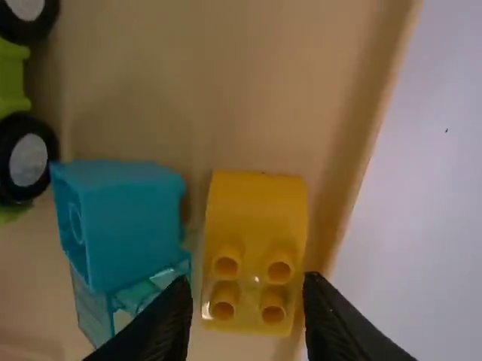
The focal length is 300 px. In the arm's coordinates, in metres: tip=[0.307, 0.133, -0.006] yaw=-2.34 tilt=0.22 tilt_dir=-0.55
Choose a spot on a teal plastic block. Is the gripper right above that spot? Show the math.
Teal plastic block: pixel (132, 219)
Going straight down, the gripper lands at: (249, 287)
Error right in the image ≈ -0.034 m
Error up in the image ≈ 0.025 m
Image right, in the arm's axes = (cos(yaw), sin(yaw)) = (cos(-2.34), sin(-2.34)) = (-0.696, -0.718)
Image up, in the arm's axes = (-sin(yaw), cos(yaw)) = (0.718, -0.696)
Move = error right × image right + error up × image up = -0.034 × (-0.696, -0.718) + 0.025 × (0.718, -0.696) = (0.042, 0.007) m
New position = tip + move = (0.307, 0.133) + (0.042, 0.007) = (0.349, 0.140) m
Length of the move = √(0.042² + 0.007²) = 0.043 m
Lined up (within 0.02 m)? 0.043 ≥ 0.02, so no
